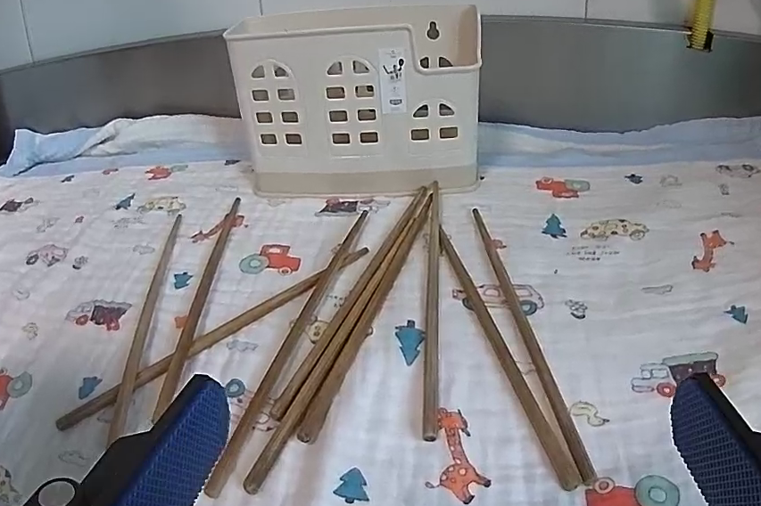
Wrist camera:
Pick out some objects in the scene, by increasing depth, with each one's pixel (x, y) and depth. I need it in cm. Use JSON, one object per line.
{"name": "wooden chopstick", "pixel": [221, 471], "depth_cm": 23.3}
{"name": "wooden chopstick", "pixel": [561, 463], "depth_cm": 24.0}
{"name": "wooden chopstick", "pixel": [580, 457], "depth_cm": 24.0}
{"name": "wooden chopstick", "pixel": [326, 391], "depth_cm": 27.3}
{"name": "wooden chopstick", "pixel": [326, 345], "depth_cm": 30.4}
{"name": "beige plastic basket", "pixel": [384, 100], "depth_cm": 40.2}

